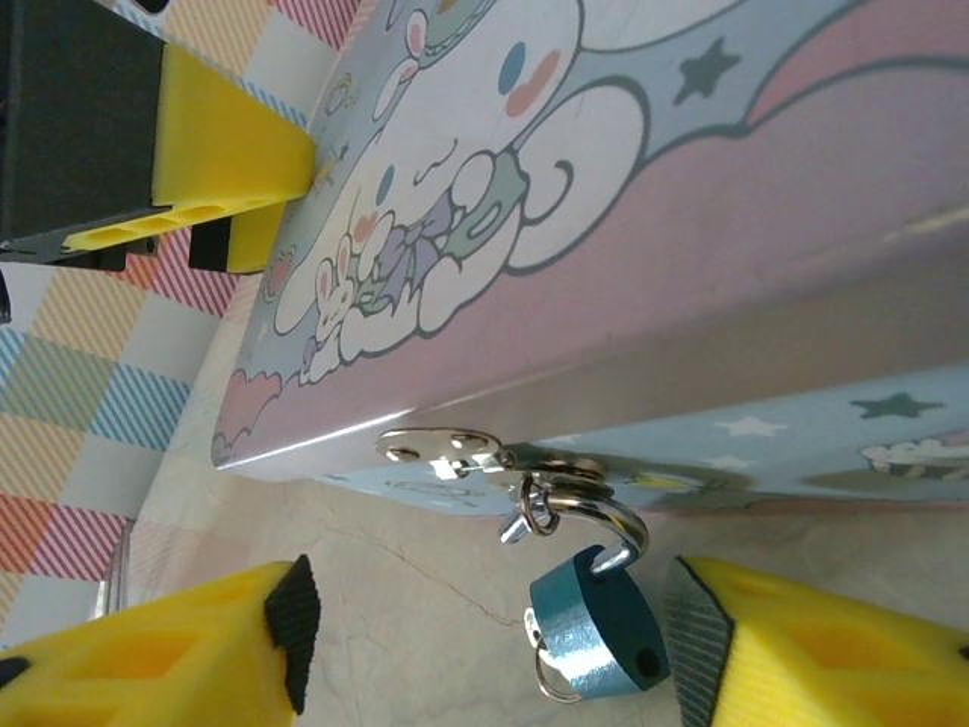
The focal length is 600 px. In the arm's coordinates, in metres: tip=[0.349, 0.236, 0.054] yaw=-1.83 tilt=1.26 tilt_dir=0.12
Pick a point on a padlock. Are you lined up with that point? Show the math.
Padlock: at (594, 627)
Where the gripper would land if lowered vertically: (593, 613)
Error right in the image ~ 0.000 m
Error up in the image ~ -0.002 m
Image right, in the arm's axes = (cos(yaw), sin(yaw)) = (cos(-1.83), sin(-1.83)) = (-0.256, -0.967)
Image up, in the arm's axes = (-sin(yaw), cos(yaw)) = (0.967, -0.256)
Move = error right * image right + error up * image up = 0.000 * (-0.256, -0.967) + (-0.002) * (0.967, -0.256) = (-0.002, 0.001) m
New position = tip + move = (0.349, 0.236) + (-0.002, 0.001) = (0.347, 0.237) m
Length of the move = sqrt((-0.002)**2 + 0.001**2) = 0.002 m
Lined up (within 0.02 m)? 0.002 < 0.02, so yes
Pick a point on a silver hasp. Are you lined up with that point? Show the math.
Silver hasp: at (442, 446)
Where the gripper would land if lowered vertically: (593, 613)
Error right in the image ~ 0.013 m (measured in the arm's xy plane; from this camera angle, the point appears left of the landing spot)
Error up in the image ~ 0.013 m
Image right, in the arm's axes = (cos(yaw), sin(yaw)) = (cos(-1.83), sin(-1.83)) = (-0.256, -0.967)
Image up, in the arm's axes = (-sin(yaw), cos(yaw)) = (0.967, -0.256)
Move = error right * image right + error up * image up = 0.013 * (-0.256, -0.967) + 0.013 * (0.967, -0.256) = (0.009, -0.016) m
New position = tip + move = (0.349, 0.236) + (0.009, -0.016) = (0.358, 0.220) m
Length of the move = sqrt(0.009**2 + (-0.016)**2) = 0.018 m
Lined up (within 0.02 m)? 0.018 < 0.02, so yes
